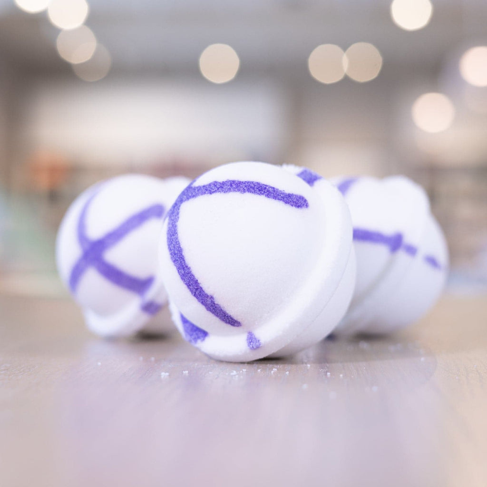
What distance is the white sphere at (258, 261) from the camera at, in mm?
Its depth is about 291 mm.
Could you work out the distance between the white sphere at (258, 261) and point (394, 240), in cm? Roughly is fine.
Somewhere around 7 cm.
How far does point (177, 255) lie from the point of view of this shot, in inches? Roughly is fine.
Close to 12 in.
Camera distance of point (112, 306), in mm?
It's 357 mm away.
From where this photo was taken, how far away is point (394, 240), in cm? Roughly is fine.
It's 34 cm away.
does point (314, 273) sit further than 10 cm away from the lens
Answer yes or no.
yes
